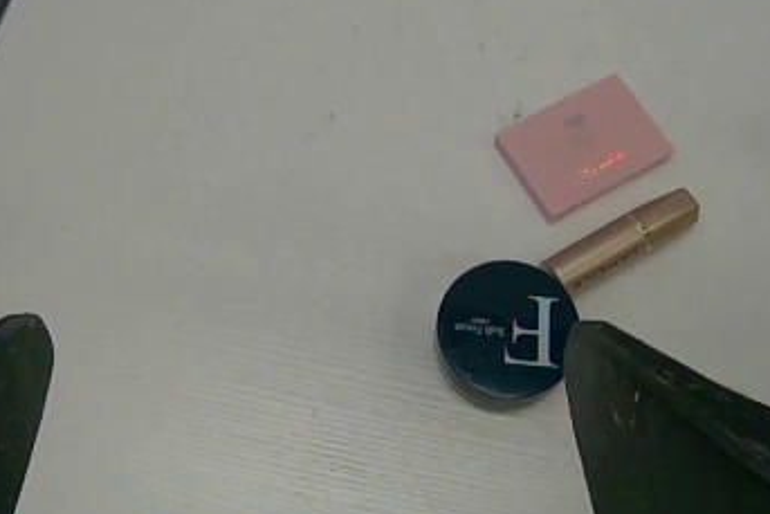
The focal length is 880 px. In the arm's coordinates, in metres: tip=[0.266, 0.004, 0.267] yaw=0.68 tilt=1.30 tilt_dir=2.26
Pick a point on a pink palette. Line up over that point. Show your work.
Pink palette: at (569, 153)
Going straight down, the gripper lands at: (339, 511)
Gap right in the picture ≈ 0.113 m
Gap up in the picture ≈ 0.168 m
Picture right, in the arm's axes = (cos(yaw), sin(yaw)) = (cos(0.68), sin(0.68)) = (0.778, 0.629)
Picture up, in the arm's axes = (-sin(yaw), cos(yaw)) = (-0.629, 0.778)
Move = gap right * picture right + gap up * picture up = 0.113 * (0.778, 0.629) + 0.168 * (-0.629, 0.778) = (-0.018, 0.202) m
Goal = tip + move = (0.266, 0.004) + (-0.018, 0.202) = (0.248, 0.206) m
Distance to move = sqrt((-0.018)^2 + 0.202^2) = 0.203 m
Lined up before moving (within 0.02 m)? 0.203 >= 0.02, so no
